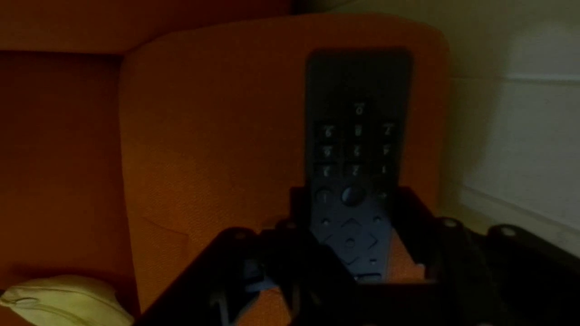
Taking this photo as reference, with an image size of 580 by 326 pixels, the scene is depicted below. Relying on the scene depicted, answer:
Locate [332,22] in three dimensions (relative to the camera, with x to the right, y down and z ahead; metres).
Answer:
(0.028, -0.099, 0.232)

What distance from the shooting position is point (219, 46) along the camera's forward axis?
275 millimetres

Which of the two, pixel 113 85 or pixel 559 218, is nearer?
pixel 559 218

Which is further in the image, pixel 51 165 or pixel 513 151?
pixel 51 165

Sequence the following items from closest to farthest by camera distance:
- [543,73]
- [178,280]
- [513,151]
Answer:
[178,280] < [543,73] < [513,151]

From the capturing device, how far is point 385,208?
6.14 inches

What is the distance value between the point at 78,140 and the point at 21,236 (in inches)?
6.60

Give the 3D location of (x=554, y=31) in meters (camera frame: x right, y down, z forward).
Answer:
(0.149, -0.075, 0.189)

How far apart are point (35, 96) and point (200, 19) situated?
287 mm

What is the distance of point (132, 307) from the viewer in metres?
0.575

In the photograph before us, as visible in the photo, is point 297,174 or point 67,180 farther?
point 67,180

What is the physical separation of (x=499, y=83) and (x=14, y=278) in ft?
2.209

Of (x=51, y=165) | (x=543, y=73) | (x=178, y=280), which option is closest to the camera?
(x=178, y=280)

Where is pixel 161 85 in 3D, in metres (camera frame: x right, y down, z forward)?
(-0.127, -0.077, 0.323)

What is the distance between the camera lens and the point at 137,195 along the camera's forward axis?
395 millimetres

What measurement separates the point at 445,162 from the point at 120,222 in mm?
508

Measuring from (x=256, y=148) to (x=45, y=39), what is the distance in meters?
0.257

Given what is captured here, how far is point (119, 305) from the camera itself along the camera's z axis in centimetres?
54.1

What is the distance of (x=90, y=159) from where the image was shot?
0.510 meters

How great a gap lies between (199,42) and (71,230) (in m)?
0.411

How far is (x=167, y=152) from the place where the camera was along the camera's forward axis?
32.2 cm

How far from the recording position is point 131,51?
1.233ft

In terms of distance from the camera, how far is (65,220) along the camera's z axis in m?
0.519
